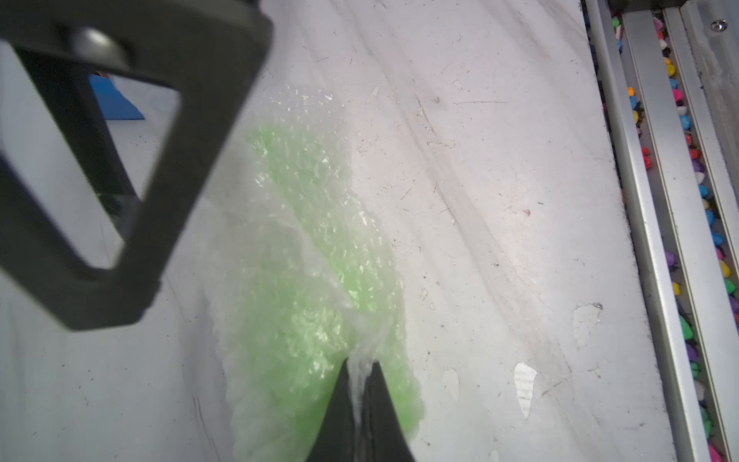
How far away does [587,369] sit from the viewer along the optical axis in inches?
6.63

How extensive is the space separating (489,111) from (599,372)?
195 mm

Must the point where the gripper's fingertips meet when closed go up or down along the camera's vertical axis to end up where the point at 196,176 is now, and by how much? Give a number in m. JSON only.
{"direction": "up", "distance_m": 0.062}

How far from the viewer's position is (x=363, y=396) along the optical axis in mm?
80

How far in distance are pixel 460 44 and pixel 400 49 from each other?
0.056 m

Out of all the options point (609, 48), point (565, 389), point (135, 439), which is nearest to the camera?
point (565, 389)

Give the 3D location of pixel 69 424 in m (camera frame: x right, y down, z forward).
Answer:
(-0.240, 0.150, 0.210)

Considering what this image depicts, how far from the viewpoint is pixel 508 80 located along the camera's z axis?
22.7 cm

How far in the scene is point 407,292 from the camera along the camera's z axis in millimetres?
196

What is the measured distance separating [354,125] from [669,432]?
29.2 cm

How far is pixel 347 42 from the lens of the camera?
0.263 metres

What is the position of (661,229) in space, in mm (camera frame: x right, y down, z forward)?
(212, 1, 185)

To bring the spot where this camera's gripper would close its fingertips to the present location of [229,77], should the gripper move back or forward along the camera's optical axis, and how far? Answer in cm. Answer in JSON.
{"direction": "back", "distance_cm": 4.1}

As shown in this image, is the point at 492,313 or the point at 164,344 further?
the point at 164,344

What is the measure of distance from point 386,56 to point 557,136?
0.166m

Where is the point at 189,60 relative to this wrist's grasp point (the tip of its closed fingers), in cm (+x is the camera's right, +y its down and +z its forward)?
(-3.5, -8.1, -4.5)

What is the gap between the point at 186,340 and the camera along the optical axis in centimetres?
21.2

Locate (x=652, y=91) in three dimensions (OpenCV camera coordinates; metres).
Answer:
(0.231, -0.103, 0.207)

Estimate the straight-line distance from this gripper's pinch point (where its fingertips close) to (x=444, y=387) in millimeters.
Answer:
111

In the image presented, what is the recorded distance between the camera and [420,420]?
175 mm

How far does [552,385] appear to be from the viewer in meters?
0.169

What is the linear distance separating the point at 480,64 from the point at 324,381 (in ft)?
0.876

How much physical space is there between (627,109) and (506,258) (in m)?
0.152

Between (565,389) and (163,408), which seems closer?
(565,389)

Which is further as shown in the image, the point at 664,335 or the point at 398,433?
the point at 664,335

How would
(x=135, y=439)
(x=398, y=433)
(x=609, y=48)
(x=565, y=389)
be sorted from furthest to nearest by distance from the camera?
(x=609, y=48) > (x=135, y=439) > (x=565, y=389) > (x=398, y=433)

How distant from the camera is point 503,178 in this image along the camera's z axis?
0.207 meters
